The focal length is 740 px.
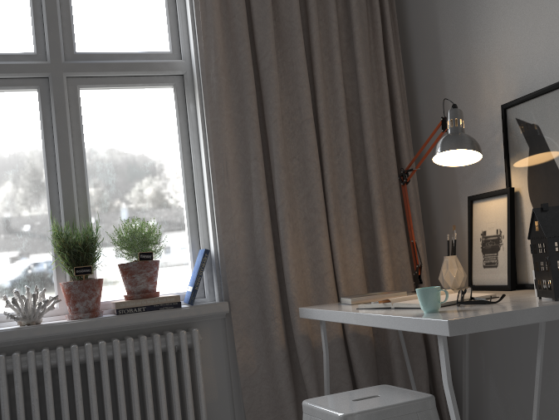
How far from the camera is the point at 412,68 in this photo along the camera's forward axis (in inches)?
123

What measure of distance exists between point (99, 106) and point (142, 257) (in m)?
0.65

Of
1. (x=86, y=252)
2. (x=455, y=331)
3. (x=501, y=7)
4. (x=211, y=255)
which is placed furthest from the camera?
(x=211, y=255)

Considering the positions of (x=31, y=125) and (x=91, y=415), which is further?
(x=31, y=125)

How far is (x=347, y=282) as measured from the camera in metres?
2.89

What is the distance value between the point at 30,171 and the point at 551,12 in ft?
6.40

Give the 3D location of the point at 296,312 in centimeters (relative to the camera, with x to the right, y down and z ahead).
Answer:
(7, 39, 278)

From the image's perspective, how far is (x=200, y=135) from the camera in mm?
2975

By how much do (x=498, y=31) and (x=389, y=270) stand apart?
991 millimetres

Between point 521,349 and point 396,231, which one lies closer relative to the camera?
point 521,349

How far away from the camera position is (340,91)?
3.00 meters

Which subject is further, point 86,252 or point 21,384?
point 86,252

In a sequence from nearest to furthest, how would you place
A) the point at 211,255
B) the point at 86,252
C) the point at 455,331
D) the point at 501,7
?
1. the point at 455,331
2. the point at 501,7
3. the point at 86,252
4. the point at 211,255

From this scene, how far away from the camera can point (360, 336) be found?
9.41ft

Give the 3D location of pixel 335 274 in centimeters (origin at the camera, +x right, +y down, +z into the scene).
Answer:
(22, 25, 288)

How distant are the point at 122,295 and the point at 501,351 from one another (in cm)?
146

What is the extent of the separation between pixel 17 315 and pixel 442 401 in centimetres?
163

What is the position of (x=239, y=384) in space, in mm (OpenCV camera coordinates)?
(-154, 676, 2860)

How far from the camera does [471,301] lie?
6.38 ft

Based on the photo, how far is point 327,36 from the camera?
3036 mm

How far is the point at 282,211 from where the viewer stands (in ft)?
9.26

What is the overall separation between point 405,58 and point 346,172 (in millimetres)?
612

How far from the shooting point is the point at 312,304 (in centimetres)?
287
